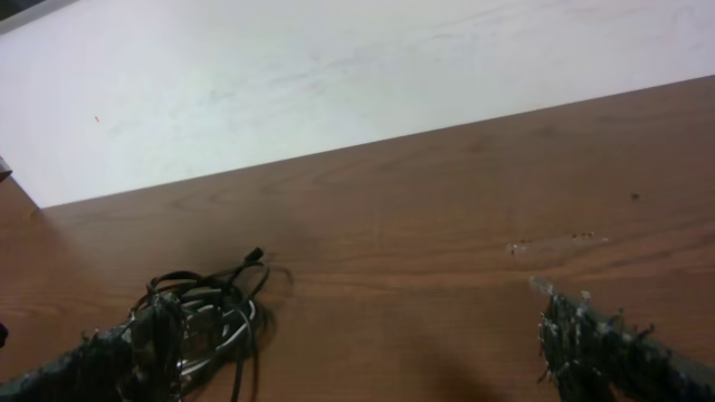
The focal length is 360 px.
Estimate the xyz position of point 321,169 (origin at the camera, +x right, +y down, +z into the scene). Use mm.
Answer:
(-53, -49, 586)

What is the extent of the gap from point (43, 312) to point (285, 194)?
1.153 feet

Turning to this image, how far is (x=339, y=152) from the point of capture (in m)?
0.621

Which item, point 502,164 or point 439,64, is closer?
point 502,164

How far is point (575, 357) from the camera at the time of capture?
77 mm

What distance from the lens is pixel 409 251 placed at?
14.20 inches

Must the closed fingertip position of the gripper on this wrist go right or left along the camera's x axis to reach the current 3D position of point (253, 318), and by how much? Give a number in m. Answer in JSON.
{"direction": "left", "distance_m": 0.092}

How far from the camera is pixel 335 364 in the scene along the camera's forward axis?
0.279 meters

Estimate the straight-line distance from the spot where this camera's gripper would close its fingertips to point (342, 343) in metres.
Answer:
0.215

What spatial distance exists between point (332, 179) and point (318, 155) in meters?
0.105

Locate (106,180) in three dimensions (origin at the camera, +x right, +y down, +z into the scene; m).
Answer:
(-0.534, -0.041, 0.776)

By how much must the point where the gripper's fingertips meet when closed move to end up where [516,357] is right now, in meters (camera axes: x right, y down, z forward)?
(0.109, 0.072, 0.147)

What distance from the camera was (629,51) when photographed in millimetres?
464

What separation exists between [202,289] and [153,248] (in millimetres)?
213

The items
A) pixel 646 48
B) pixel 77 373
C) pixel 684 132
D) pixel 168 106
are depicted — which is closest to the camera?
pixel 77 373

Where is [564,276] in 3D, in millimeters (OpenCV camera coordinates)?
(166, 61, 284)

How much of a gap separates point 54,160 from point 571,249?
0.961 metres

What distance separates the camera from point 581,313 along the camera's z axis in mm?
78

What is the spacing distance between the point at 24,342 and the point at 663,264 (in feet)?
2.142

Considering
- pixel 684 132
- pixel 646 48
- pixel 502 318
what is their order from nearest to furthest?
pixel 502 318 < pixel 684 132 < pixel 646 48

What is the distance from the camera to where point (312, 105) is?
0.591m

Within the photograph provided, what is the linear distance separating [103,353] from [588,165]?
44.7cm

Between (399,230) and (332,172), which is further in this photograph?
(332,172)

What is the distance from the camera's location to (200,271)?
44.0cm

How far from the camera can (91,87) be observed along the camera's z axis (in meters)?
0.656

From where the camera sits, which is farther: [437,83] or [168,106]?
[168,106]

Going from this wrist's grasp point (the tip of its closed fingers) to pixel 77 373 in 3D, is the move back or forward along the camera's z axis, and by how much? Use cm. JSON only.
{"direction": "back", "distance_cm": 2.9}
